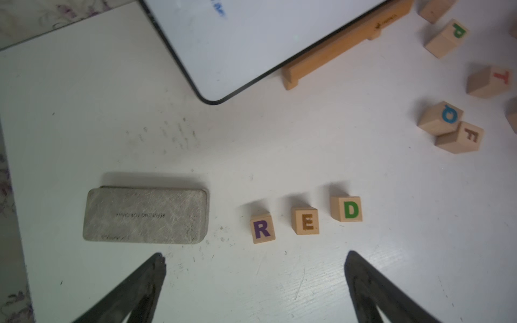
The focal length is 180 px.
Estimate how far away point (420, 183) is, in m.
0.26
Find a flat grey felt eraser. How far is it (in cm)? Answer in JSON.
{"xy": [145, 215], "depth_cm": 24.0}
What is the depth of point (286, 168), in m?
0.27
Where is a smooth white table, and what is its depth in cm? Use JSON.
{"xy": [279, 293], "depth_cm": 25.3}
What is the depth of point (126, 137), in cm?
29.0
